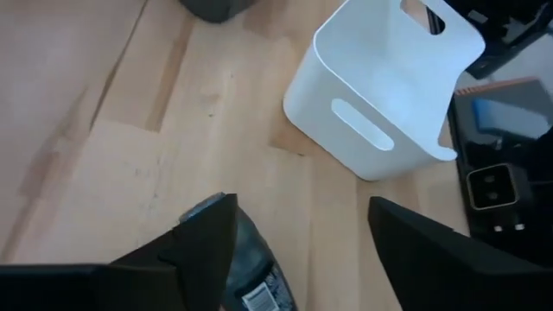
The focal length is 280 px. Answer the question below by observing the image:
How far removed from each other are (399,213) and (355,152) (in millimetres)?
154

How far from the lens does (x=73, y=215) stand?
0.565 ft

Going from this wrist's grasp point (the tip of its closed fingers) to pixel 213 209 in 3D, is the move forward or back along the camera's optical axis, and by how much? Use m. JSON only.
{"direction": "back", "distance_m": 0.019}

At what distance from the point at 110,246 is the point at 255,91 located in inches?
6.55

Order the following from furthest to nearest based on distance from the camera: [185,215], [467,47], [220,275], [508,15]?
1. [508,15]
2. [467,47]
3. [185,215]
4. [220,275]

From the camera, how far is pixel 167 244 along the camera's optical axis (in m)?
0.067

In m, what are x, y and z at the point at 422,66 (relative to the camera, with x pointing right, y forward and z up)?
(0.173, 0.334, 0.111)

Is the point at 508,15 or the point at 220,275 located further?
the point at 508,15

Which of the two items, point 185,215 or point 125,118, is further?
point 125,118

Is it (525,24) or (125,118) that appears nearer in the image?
(125,118)

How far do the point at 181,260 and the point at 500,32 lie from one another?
30.02 inches

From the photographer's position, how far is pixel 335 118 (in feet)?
0.717

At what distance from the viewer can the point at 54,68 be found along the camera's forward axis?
0.199 m

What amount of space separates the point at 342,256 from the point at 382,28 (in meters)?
0.262

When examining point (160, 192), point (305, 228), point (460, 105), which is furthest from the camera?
point (460, 105)

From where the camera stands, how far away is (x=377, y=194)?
0.265m

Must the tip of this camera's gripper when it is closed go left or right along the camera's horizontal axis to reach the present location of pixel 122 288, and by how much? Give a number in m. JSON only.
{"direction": "left", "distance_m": 0.033}

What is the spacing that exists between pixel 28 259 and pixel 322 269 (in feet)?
0.621

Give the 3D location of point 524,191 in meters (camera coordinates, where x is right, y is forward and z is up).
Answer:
(0.234, 0.264, -0.032)

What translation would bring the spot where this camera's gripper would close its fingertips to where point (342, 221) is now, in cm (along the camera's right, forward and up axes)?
(4.5, 13.1, -3.6)

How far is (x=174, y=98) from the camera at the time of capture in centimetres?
22.5

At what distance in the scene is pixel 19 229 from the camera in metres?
0.160

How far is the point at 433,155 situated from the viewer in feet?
0.634

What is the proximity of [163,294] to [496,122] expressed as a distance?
45.6 centimetres

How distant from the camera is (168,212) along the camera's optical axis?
0.193 m

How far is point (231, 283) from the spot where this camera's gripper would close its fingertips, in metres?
0.080

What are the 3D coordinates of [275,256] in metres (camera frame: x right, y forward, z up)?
(-0.003, 0.209, -0.073)
